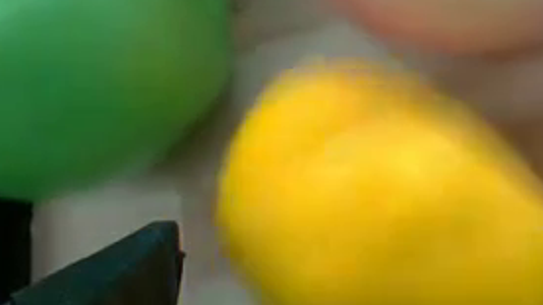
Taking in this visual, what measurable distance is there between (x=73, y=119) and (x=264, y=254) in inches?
2.16

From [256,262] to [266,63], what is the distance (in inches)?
3.16

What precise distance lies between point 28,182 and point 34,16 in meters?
0.038

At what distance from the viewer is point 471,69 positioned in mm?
138

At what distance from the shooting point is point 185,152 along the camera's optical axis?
6.65 inches

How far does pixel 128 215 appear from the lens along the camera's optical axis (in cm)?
17.3

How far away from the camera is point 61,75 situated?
12.2cm

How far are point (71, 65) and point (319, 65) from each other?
61mm

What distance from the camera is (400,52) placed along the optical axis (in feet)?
0.483

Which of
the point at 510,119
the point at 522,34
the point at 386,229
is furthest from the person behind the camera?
the point at 510,119

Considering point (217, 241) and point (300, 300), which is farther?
point (217, 241)

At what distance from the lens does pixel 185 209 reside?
0.541 ft

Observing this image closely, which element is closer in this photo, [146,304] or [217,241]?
[146,304]

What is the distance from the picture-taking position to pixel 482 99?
135mm

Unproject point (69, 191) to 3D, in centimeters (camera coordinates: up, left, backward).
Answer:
(-0.9, 4.4, -14.6)

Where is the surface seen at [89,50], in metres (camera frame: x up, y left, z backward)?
(0.019, 0.033, -0.121)

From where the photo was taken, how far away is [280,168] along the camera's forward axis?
93 millimetres

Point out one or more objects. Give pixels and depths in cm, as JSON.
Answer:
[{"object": "green apple", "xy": [18, 2], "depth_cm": 11.5}, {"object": "lemon", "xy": [396, 239], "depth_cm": 8.4}]
